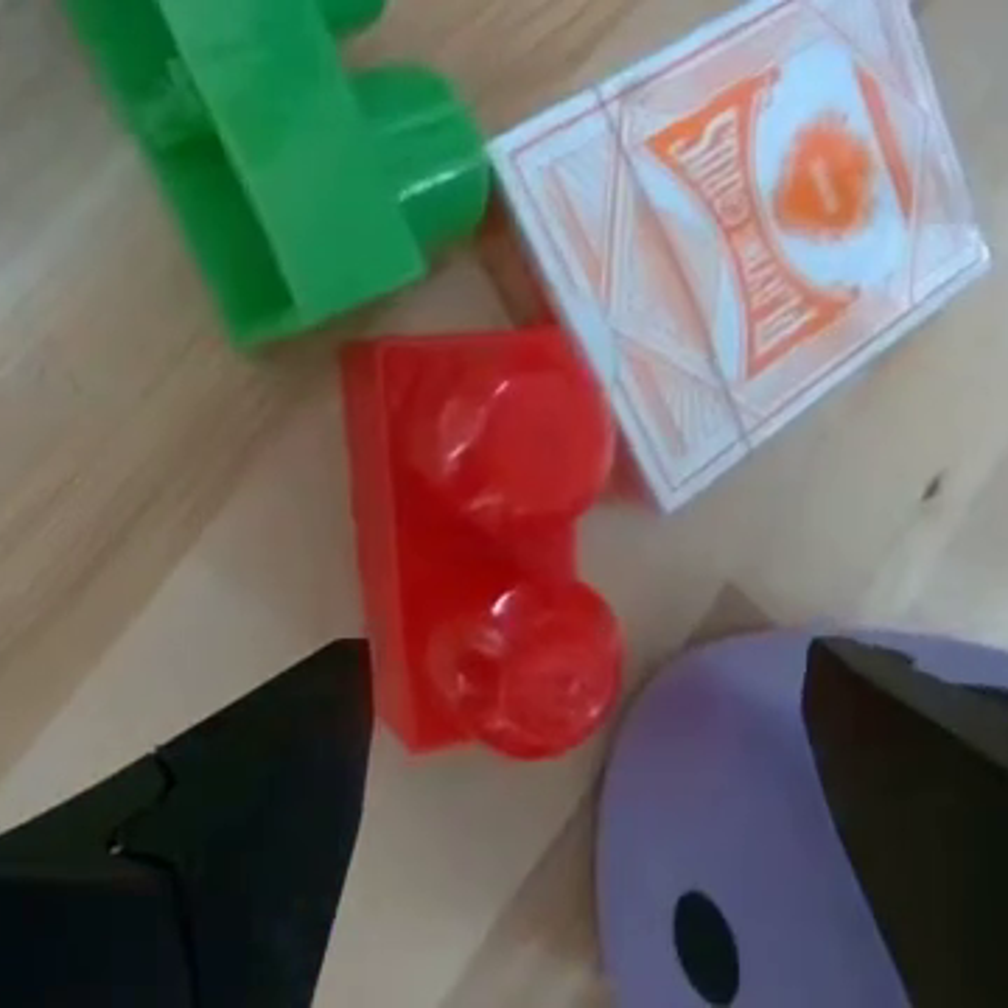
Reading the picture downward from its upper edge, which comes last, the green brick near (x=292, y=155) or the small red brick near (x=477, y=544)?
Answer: the small red brick
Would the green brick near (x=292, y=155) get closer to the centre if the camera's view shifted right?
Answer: no
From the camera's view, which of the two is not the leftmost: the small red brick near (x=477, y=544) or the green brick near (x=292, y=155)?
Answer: the small red brick
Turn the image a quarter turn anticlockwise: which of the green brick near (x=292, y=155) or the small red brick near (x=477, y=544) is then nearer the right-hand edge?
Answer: the small red brick
